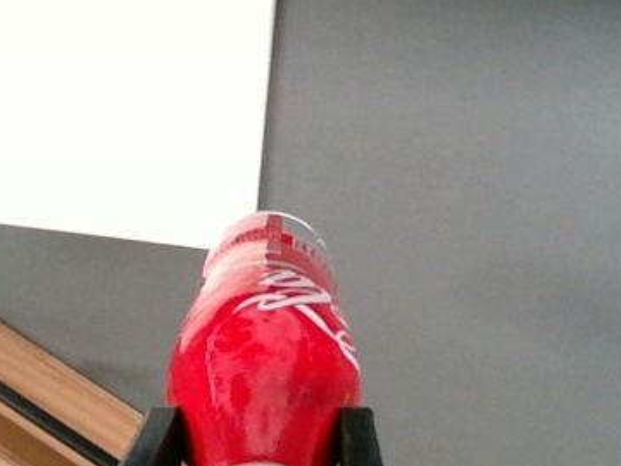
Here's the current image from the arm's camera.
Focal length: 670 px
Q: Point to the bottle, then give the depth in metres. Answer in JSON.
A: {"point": [261, 389], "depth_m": 0.138}
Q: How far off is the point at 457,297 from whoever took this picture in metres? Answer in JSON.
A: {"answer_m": 0.583}
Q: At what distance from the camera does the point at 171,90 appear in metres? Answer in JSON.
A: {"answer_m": 0.561}
